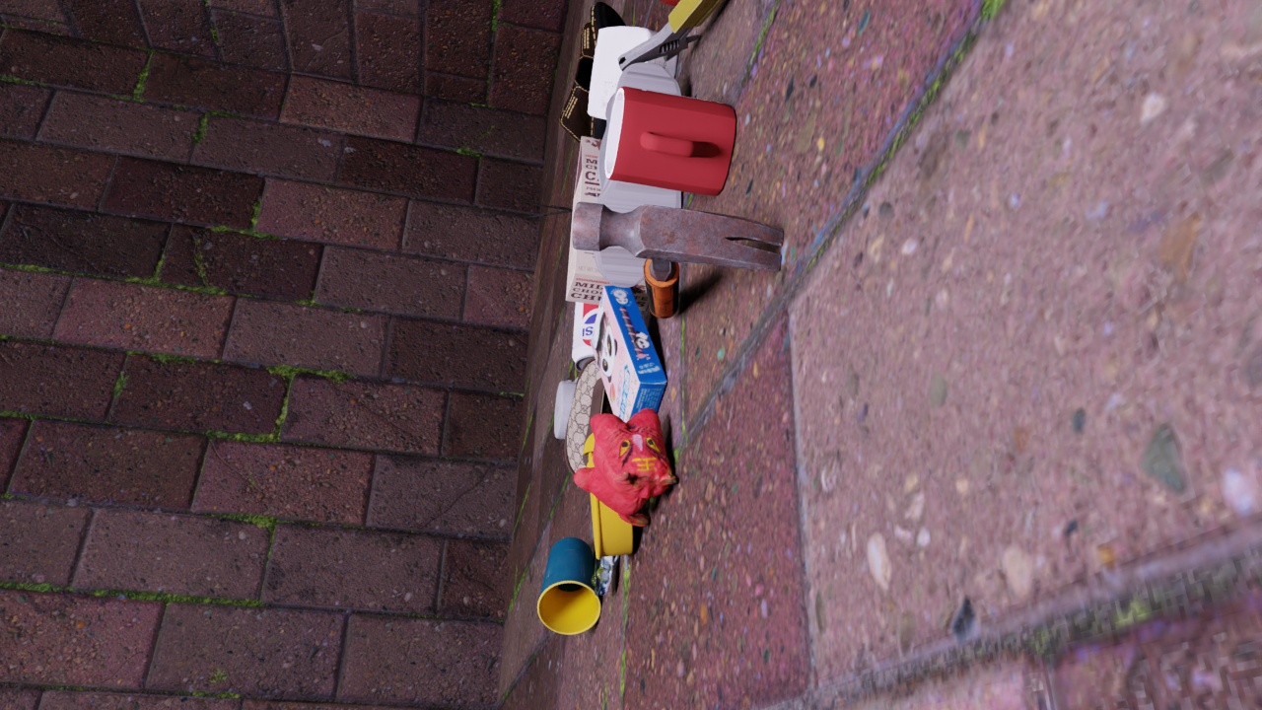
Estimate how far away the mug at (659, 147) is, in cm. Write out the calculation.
Opposite edges: (605, 133), (732, 154)
Actual size across the line of sight: about 11.1 cm
Apparent size = sqrt((732 - 605)^2 + (154 - 133)^2) = 129 px
Focal length: about 900 px
Distance = focal length * actual size / apparent size = 900 * 11.1 / 129 = 77.4 cm
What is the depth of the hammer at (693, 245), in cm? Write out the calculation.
Opposite edges: (570, 242), (781, 267)
Actual size across the line of sight: about 17.2 cm
Apparent size = sqrt((781 - 570)^2 + (267 - 242)^2) = 212 px
Distance = focal length * actual size / apparent size = 900 * 17.2 / 212 = 73.0 cm
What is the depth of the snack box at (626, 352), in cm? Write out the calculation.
Opposite edges: (605, 287), (644, 409)
Actual size across the line of sight: about 13.8 cm
Apparent size = sqrt((644 - 605)^2 + (409 - 287)^2) = 128 px
Distance = focal length * actual size / apparent size = 900 * 13.8 / 128 = 97.0 cm
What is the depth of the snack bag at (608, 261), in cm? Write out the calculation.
Opposite edges: (596, 139), (585, 302)
Actual size across the line of sight: about 19.3 cm
Apparent size = sqrt((596 - 585)^2 + (302 - 139)^2) = 163 px
Distance = focal length * actual size / apparent size = 900 * 19.3 / 163 = 106.6 cm
